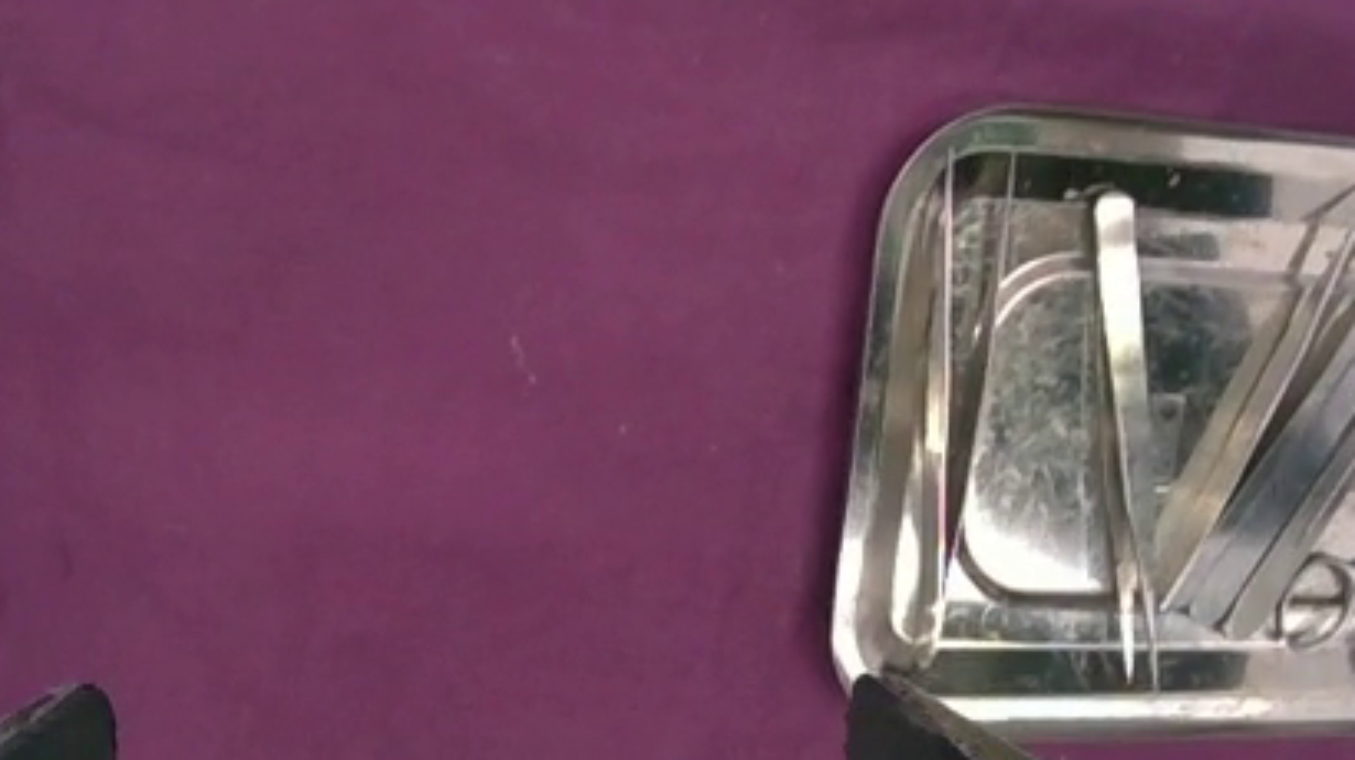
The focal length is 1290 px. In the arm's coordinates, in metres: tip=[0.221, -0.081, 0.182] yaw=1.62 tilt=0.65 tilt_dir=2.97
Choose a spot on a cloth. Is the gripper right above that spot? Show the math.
Cloth: at (454, 57)
Going straight down, the gripper lands at: (395, 437)
Error right in the picture ≈ 0.015 m
Error up in the picture ≈ 0.088 m
Picture right, in the arm's axes = (cos(yaw), sin(yaw)) = (cos(1.62), sin(1.62)) = (-0.049, 0.999)
Picture up, in the arm's axes = (-sin(yaw), cos(yaw)) = (-0.999, -0.049)
Move = error right × picture right + error up × picture up = 0.015 × (-0.049, 0.999) + 0.088 × (-0.999, -0.049) = (-0.089, 0.011) m
Goal = tip + move = (0.221, -0.081) + (-0.089, 0.011) = (0.132, -0.070) m
Distance to move = √((-0.089)² + 0.011²) = 0.090 m
Lined up (within 0.02 m)? 0.090 ≥ 0.02, so no
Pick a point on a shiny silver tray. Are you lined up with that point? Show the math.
Shiny silver tray: at (1240, 223)
Going straight down, the gripper lands at: (395, 437)
Error right in the picture ≈ 0.223 m
Error up in the picture ≈ 0.052 m
Picture right, in the arm's axes = (cos(yaw), sin(yaw)) = (cos(1.62), sin(1.62)) = (-0.049, 0.999)
Picture up, in the arm's axes = (-sin(yaw), cos(yaw)) = (-0.999, -0.049)
Move = error right × picture right + error up × picture up = 0.223 × (-0.049, 0.999) + 0.052 × (-0.999, -0.049) = (-0.063, 0.220) m
Goal = tip + move = (0.221, -0.081) + (-0.063, 0.220) = (0.158, 0.139) m
Distance to move = √((-0.063)² + 0.220²) = 0.229 m
Lined up (within 0.02 m)? 0.229 ≥ 0.02, so no
